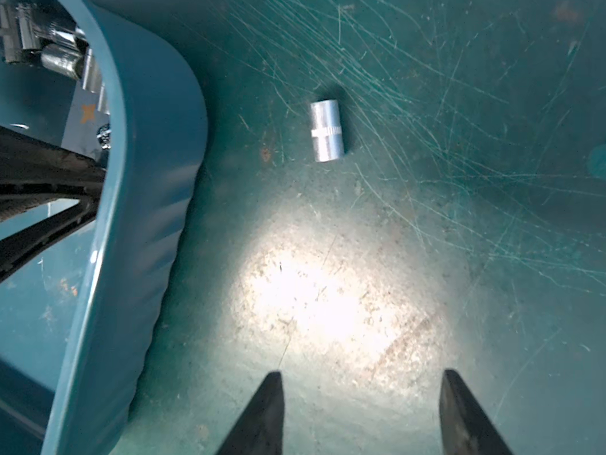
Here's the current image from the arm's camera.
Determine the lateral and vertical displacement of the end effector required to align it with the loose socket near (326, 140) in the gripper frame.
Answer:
left: 11 mm, up: 34 mm
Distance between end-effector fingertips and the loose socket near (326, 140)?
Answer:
approx. 94 mm
